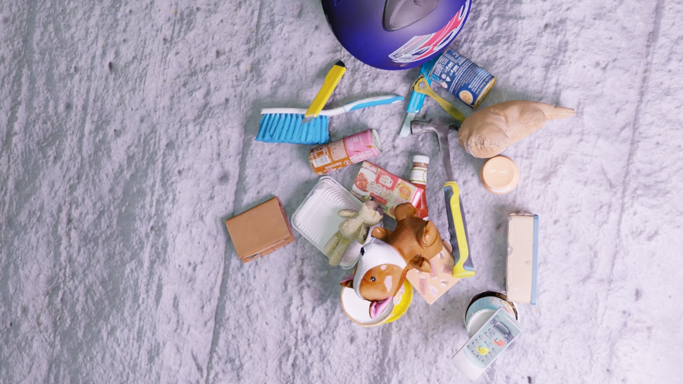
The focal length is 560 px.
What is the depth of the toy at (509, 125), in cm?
104.6
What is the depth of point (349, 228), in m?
1.05
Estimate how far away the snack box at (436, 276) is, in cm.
108.9
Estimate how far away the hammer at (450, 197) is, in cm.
106.6
